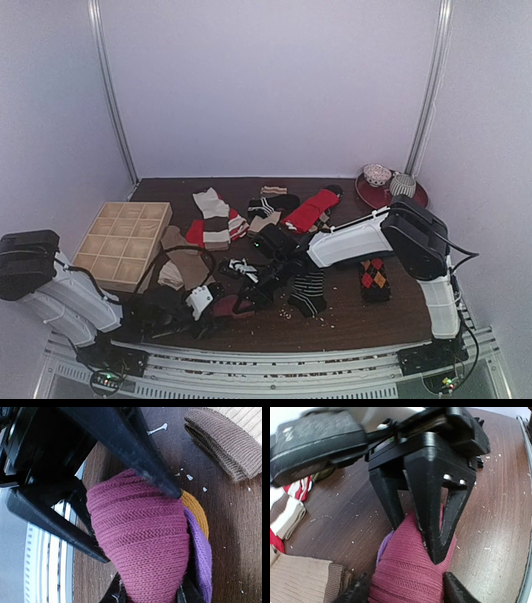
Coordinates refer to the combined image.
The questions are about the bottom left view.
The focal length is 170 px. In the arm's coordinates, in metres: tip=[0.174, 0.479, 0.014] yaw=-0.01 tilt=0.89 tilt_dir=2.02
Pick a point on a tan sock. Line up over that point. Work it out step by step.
Tan sock: pixel (257, 418)
Where the gripper would land: (161, 569)
Gap right in the image ≈ 0.078 m
Gap up in the image ≈ 0.089 m
Image right, in the arm's axes = (cos(yaw), sin(yaw)) = (cos(-0.01), sin(-0.01)) = (1.000, -0.010)
Image up, in the arm's axes = (-sin(yaw), cos(yaw)) = (0.010, 1.000)
Move = gap right · image right + gap up · image up = 0.078 · (1.000, -0.010) + 0.089 · (0.010, 1.000) = (0.079, 0.088) m
New position = tip + move = (0.174, 0.479) + (0.079, 0.088) = (0.253, 0.567) m
Distance to move = √(0.079² + 0.088²) = 0.118 m
Lined up before moving (within 0.02 m)? 0.118 ≥ 0.02, so no
